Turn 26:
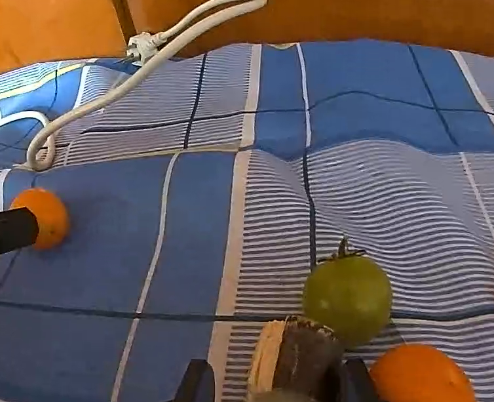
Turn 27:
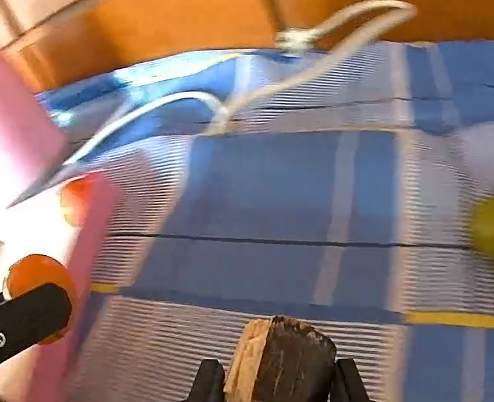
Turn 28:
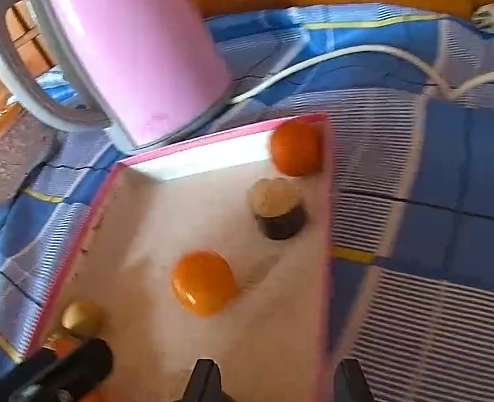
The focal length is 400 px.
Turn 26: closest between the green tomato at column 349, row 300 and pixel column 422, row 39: green tomato at column 349, row 300
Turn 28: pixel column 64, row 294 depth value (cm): 26.0
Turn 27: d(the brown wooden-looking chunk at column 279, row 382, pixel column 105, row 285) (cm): 19.3
